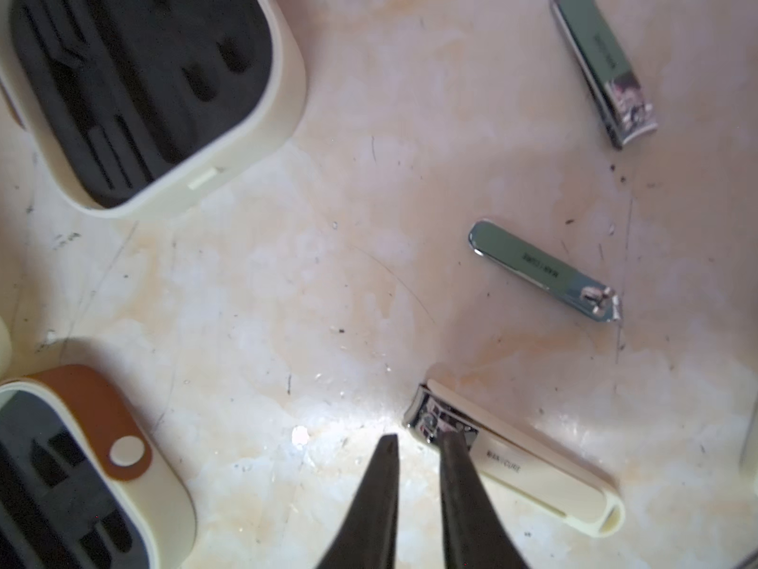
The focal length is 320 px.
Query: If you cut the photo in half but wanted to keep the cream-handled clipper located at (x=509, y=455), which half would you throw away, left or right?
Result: Left.
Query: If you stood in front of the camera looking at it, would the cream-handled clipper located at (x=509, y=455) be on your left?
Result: Yes.
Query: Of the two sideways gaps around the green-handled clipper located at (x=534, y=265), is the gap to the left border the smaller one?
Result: No.
